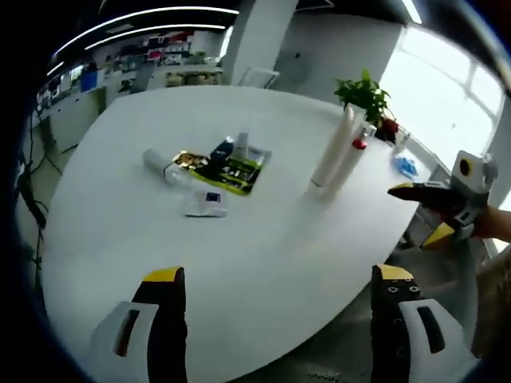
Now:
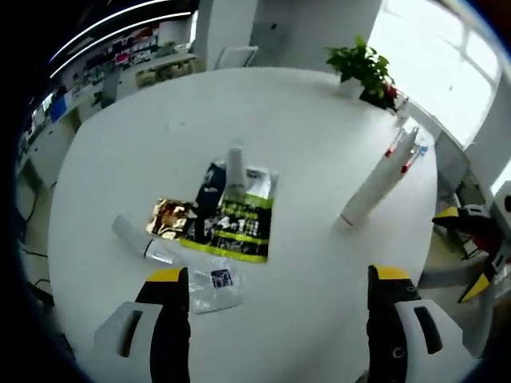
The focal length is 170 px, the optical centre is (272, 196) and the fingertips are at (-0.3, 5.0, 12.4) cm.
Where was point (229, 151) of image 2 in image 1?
[239, 133]
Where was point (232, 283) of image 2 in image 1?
[221, 203]
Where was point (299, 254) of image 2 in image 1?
[275, 198]
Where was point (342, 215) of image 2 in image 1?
[311, 179]
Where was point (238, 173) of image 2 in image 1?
[243, 143]
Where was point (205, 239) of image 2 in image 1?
[209, 176]
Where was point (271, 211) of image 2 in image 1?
[260, 170]
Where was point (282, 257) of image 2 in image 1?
[261, 196]
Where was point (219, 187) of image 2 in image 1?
[228, 152]
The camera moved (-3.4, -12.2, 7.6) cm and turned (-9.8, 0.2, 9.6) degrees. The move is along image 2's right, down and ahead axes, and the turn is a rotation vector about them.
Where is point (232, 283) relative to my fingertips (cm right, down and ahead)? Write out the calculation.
In image 1: (221, 203)
Lens distortion: too large to triangulate
Depth by eye ≈ 17.7 cm
Right of the camera ≈ -4.6 cm
Down from the camera ≈ 10.2 cm
From the fingertips = (right, down, depth) - fingertips = (-4.6, 10.2, 17.7) - (-0.3, 5.0, 12.4) = (-4.3, 5.2, 5.3) cm
Would the fingertips close on that exact spot? no
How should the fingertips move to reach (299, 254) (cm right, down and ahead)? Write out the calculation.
In image 1: (275, 198)
Lens distortion: small
Without the rotation = (275, 198) rotated by (9.8, -0.2, -9.6) degrees = (272, 168)
Disparity in y = 168 - 254 = -86 px
Pixels from centre = 168 - 196 = -28 px
Depth = (focal length · move down - pixels from centre · move ahead) / disparity = (170 · (-12.2) - (-28) · 7.6) / (-86) = (-2074 - (-212.8)) / (-86) = -1861.2 / (-86) = 21.6 cm
Right of the camera ≈ 3.7 cm
Down from the camera ≈ 7.7 cm
From the fingertips = (right, down, depth) - fingertips = (3.7, 7.7, 21.6) - (-0.3, 5.0, 12.4) = (4.0, 2.7, 9.2) cm
Would the fingertips close on that exact spot? no
